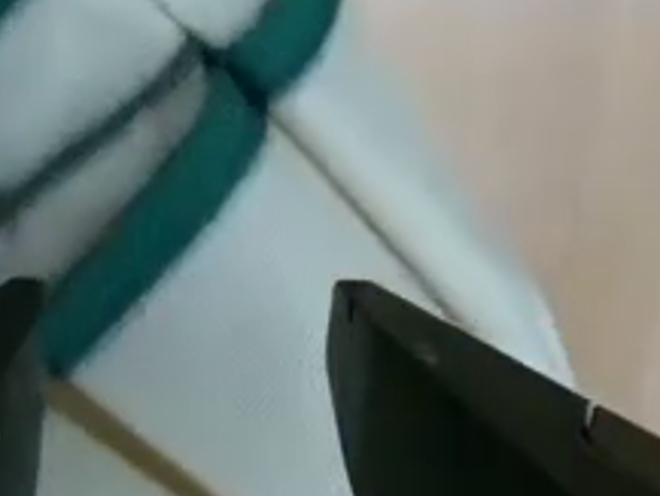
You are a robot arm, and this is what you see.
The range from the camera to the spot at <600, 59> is 27.4 cm.
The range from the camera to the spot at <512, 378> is 8.7 cm.
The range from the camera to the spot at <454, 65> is 23.8 cm.
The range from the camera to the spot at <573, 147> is 27.4 cm.
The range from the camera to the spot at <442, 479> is 8.5 cm.
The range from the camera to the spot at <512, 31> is 24.8 cm.
